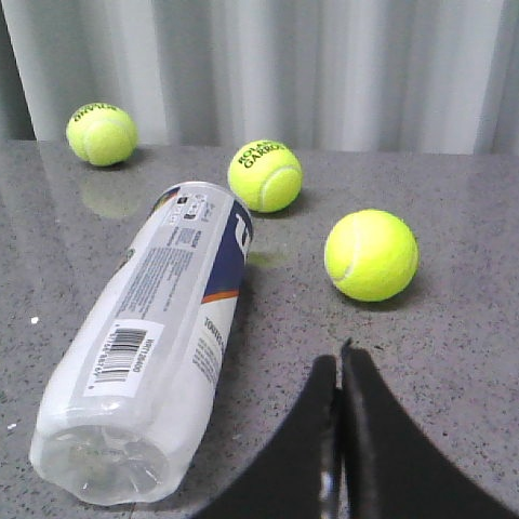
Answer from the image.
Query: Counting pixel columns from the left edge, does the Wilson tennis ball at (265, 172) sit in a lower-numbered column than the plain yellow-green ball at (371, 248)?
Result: yes
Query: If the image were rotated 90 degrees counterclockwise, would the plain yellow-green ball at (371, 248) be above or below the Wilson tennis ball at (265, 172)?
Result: above
